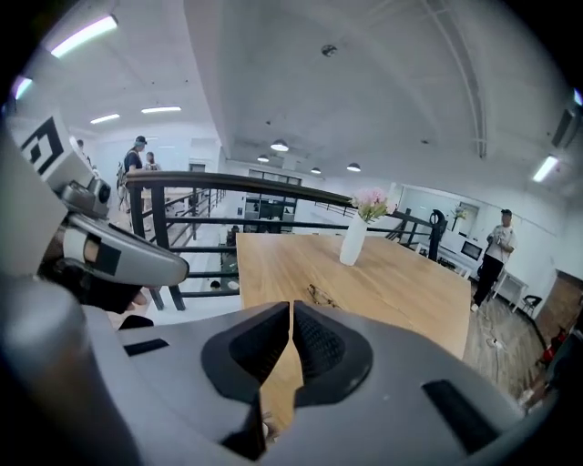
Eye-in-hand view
Input: Depth ordering question: the spot at pixel [322, 134] in front of the spot at pixel [257, 148] relative to the camera? Answer yes or no.
Output: Yes.
Input: Tell me how far into the scene the spot at pixel [326, 137] sits, measured from the camera. Measure in meters.
Output: 4.12 m.
Input: Check which of the spot at pixel [207, 177] and the spot at pixel [345, 226] is farther from the camera.
Output: The spot at pixel [345, 226].
